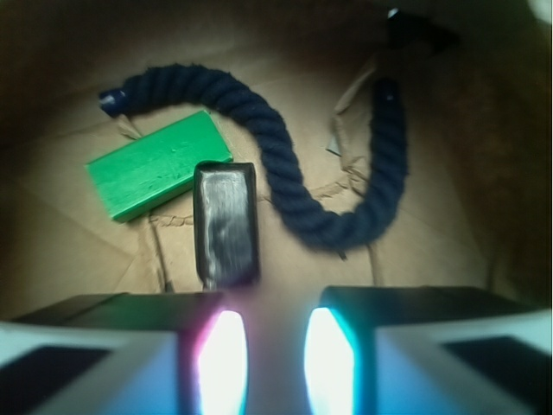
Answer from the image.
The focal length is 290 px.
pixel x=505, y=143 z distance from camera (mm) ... 128
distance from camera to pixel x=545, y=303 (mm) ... 106
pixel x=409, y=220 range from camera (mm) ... 144
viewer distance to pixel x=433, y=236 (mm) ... 142
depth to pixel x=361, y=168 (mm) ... 147
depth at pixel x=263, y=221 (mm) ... 144
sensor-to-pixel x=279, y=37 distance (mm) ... 152
